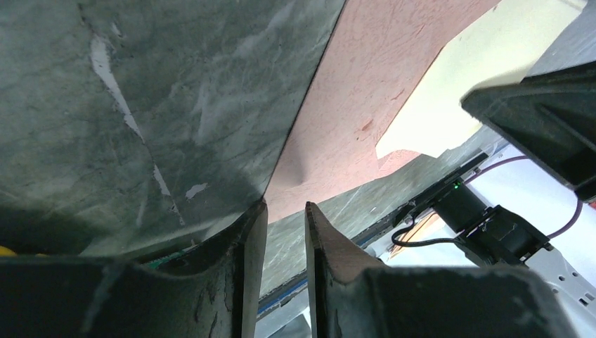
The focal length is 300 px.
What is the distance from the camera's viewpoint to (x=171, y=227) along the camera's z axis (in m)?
0.12

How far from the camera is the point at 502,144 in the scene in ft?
1.79

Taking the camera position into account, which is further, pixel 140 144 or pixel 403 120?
pixel 403 120

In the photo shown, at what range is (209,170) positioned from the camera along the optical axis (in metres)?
0.11

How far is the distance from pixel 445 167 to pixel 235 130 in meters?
0.36

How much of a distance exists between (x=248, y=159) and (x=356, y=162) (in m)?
0.09

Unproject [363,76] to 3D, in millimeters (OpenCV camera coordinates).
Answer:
(25, -36, 116)

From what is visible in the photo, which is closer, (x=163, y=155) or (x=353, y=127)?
(x=163, y=155)

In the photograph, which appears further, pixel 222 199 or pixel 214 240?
pixel 222 199

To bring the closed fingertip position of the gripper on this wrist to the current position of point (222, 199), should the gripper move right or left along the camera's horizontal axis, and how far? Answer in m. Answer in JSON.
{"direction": "left", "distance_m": 0.025}

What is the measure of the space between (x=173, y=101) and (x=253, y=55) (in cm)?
2.3

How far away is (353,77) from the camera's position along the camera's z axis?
11.2 cm

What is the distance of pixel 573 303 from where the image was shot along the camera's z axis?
0.36 m

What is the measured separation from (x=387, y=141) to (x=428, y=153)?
0.311 feet

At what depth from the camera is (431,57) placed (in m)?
0.14

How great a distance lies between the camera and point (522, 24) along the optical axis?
0.534 feet

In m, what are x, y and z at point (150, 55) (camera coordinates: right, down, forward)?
(-0.031, -0.024, 0.064)

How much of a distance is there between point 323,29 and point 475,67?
0.13 meters

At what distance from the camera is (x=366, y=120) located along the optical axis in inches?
5.78

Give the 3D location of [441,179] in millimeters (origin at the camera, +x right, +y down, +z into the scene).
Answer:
(217, 13, 455)

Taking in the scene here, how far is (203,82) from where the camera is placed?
7.7 cm

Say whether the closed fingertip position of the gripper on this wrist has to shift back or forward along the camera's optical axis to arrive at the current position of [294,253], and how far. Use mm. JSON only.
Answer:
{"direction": "forward", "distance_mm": 120}

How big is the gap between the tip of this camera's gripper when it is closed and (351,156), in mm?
48

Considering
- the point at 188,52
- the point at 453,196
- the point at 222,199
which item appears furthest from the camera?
the point at 453,196

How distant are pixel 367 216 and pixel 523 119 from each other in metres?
0.18

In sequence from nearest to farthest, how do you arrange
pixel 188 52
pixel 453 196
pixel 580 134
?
1. pixel 188 52
2. pixel 580 134
3. pixel 453 196

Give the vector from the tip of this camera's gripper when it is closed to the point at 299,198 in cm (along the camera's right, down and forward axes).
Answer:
(0.8, -0.2, 2.5)
